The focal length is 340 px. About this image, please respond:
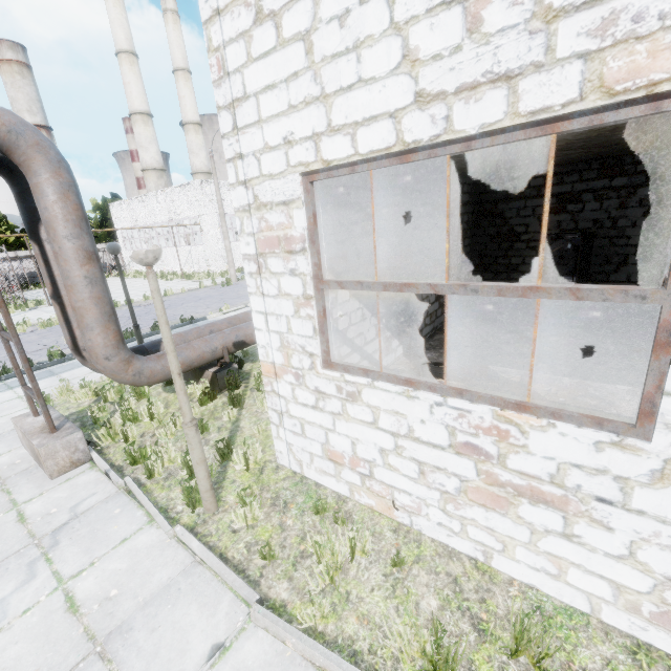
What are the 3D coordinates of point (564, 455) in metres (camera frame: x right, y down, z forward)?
(1.80, 0.94, 2.64)

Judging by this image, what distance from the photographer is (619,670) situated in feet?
8.38

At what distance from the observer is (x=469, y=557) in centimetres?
349

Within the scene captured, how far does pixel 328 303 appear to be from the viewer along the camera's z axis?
3812 millimetres

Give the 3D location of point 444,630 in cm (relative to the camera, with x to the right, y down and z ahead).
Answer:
(82, 222, 253)

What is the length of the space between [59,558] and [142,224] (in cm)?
3869

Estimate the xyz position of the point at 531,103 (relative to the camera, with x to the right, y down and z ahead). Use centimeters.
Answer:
(124, -147, 212)

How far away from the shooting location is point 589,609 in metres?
2.90

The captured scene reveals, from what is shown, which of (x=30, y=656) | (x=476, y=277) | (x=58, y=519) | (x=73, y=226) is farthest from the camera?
(x=476, y=277)

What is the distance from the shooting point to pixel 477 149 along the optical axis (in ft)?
8.04

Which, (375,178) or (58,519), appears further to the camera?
(375,178)

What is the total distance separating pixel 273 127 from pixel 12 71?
9977cm

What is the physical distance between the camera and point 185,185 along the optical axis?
1145 inches

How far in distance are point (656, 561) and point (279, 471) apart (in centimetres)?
409

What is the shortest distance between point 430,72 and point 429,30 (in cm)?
25

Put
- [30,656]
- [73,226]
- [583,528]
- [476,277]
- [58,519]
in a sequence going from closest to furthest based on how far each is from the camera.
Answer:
[583,528], [30,656], [58,519], [73,226], [476,277]

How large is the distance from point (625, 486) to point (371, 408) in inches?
84.4

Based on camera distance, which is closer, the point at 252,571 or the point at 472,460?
the point at 472,460

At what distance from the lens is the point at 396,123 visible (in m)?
2.63

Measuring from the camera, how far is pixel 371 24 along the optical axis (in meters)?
2.53

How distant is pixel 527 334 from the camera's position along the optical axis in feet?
27.3

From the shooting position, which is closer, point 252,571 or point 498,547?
point 498,547

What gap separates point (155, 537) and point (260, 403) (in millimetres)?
2940
